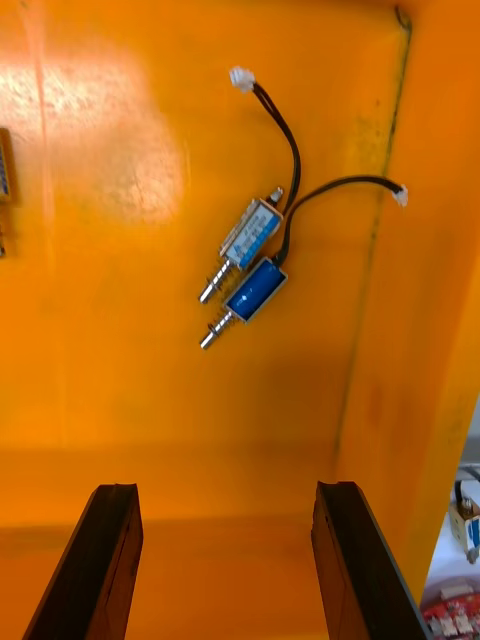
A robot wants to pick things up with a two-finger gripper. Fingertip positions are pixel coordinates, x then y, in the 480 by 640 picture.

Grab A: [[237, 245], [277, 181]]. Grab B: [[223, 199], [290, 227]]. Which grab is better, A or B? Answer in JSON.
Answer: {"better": "B", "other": "finger_hits_object"}

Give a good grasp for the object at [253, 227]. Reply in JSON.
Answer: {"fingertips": [[182, 253], [310, 212]]}

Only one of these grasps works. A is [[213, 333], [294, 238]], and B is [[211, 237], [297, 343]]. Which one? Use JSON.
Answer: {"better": "A", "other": "blocked"}

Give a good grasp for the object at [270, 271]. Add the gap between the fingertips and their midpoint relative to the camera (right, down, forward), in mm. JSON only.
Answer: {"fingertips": [[191, 317], [313, 252]], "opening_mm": 66, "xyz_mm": [10, -12, 188]}

